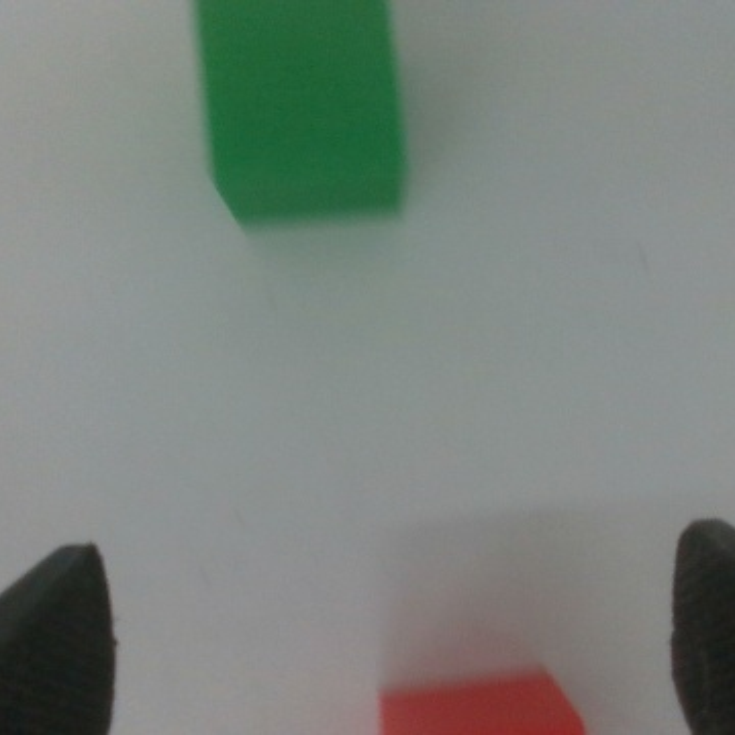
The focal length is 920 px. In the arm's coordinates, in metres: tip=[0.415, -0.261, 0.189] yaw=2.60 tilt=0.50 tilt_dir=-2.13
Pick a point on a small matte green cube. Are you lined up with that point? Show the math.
Small matte green cube: pixel (301, 80)
Where the gripper would land: (395, 527)
Error right in the picture ≈ -0.020 m
Error up in the picture ≈ 0.113 m
Picture right, in the arm's axes = (cos(yaw), sin(yaw)) = (cos(2.60), sin(2.60)) = (-0.857, 0.516)
Picture up, in the arm's axes = (-sin(yaw), cos(yaw)) = (-0.516, -0.857)
Move = error right × picture right + error up × picture up = -0.020 × (-0.857, 0.516) + 0.113 × (-0.516, -0.857) = (-0.041, -0.107) m
Goal = tip + move = (0.415, -0.261) + (-0.041, -0.107) = (0.374, -0.368) m
Length of the move = √((-0.041)² + (-0.107)²) = 0.115 m
Lined up (within 0.02 m)? 0.115 ≥ 0.02, so no
